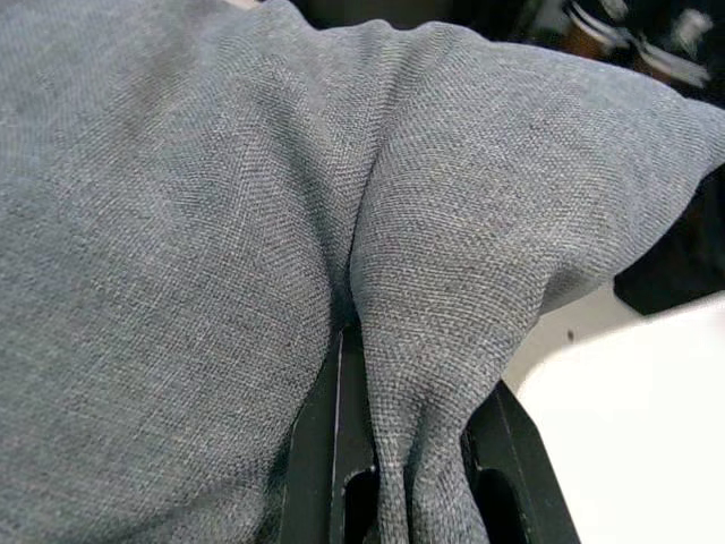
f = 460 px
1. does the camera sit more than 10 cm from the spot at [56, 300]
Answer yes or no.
No
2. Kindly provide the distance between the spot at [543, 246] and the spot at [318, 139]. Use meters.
0.051 m
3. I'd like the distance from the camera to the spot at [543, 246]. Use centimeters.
7.5 cm
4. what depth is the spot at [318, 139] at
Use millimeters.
97 mm
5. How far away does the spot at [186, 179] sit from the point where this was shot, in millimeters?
89 mm
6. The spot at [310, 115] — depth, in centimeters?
10.0 cm
